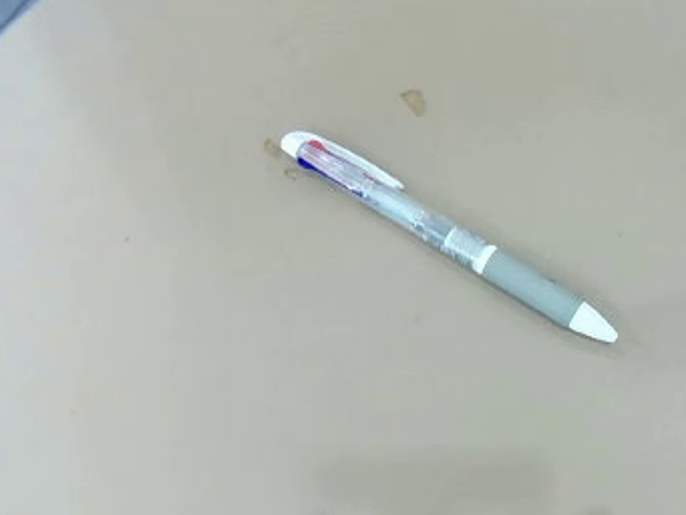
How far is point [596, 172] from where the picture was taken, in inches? 9.7 inches.
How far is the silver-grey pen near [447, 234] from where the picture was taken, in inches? 9.8 inches.
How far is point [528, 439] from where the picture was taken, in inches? 9.1 inches.
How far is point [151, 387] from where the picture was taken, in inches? 10.9 inches.
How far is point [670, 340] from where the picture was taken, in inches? 8.9 inches.
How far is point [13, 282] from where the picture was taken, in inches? 12.2 inches.
